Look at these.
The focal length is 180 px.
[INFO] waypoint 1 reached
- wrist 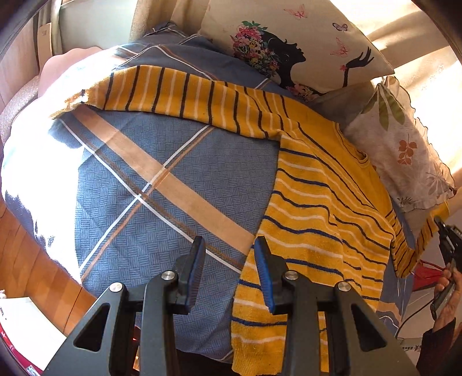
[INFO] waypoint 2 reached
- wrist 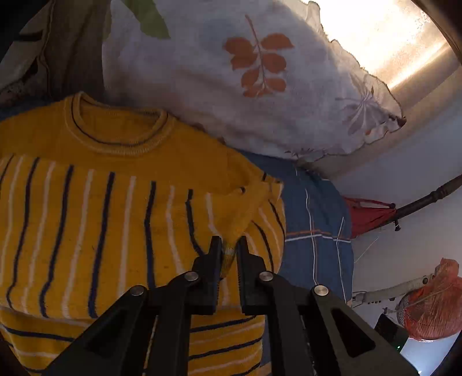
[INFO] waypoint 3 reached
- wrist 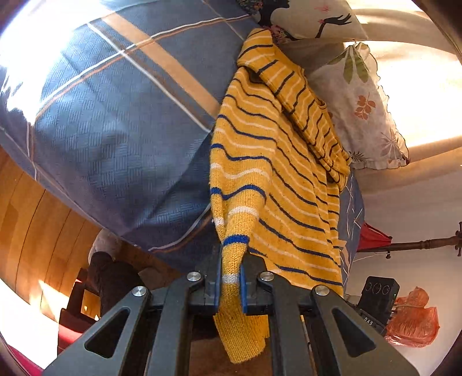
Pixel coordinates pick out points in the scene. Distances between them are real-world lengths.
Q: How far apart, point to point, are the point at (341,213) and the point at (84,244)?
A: As the crow flies, the point at (341,213) to the point at (84,244) is 103.8 centimeters.
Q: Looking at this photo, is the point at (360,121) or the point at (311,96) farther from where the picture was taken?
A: Measured from the camera, the farther of the point at (360,121) and the point at (311,96) is the point at (360,121).
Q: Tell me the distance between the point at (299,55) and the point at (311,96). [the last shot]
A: The Euclidean distance from the point at (299,55) to the point at (311,96) measures 23.1 centimeters.
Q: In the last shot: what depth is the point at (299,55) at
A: The camera sees the point at (299,55) at a depth of 38.5 centimeters.
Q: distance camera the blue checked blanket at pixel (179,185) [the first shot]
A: The camera sees the blue checked blanket at pixel (179,185) at a depth of 19.7 centimeters.
